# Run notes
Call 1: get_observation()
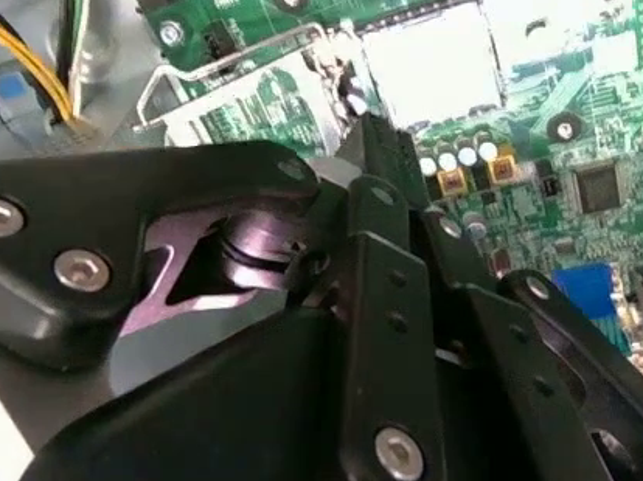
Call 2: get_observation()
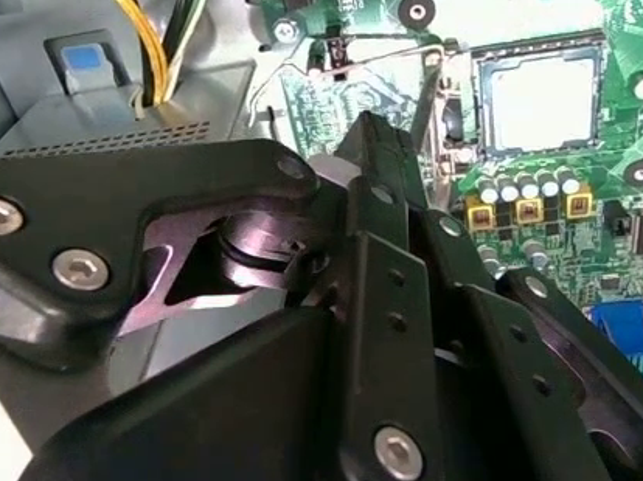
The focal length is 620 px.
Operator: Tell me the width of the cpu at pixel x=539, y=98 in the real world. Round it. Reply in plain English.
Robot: The cpu at pixel x=539, y=98: about 4 cm.
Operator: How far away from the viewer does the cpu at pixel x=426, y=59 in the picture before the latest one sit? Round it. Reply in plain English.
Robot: The cpu at pixel x=426, y=59 in the picture before the latest one sits about 20 cm away.
